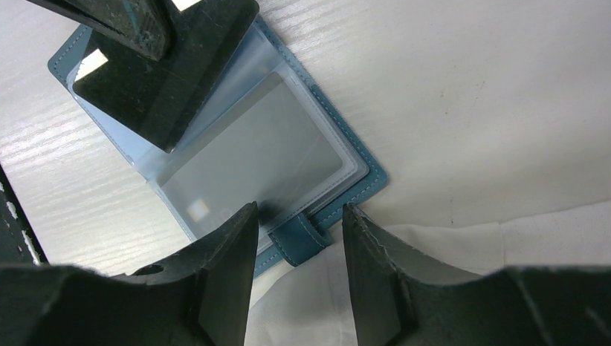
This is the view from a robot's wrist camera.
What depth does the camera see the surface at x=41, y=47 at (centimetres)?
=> Approximately 17.5 cm
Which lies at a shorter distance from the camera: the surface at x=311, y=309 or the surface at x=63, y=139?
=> The surface at x=311, y=309
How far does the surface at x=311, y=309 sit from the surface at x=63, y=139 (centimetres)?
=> Approximately 16.8 cm
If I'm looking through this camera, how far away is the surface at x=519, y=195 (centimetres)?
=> Approximately 14.6 cm
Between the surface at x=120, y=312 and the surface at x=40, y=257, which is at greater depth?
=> The surface at x=40, y=257
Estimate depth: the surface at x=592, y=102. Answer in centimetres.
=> Approximately 13.5 cm
